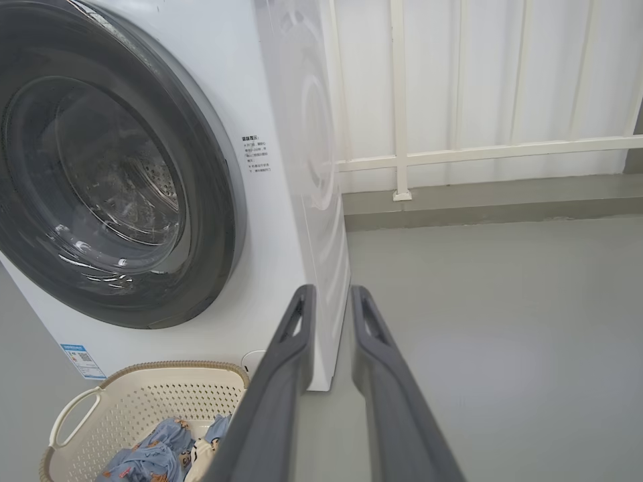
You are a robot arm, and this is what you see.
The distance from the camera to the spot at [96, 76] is 37.4 cm.
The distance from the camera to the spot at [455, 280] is 88.7 cm.
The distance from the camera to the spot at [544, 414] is 52.6 cm.
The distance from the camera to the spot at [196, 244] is 45.7 cm.
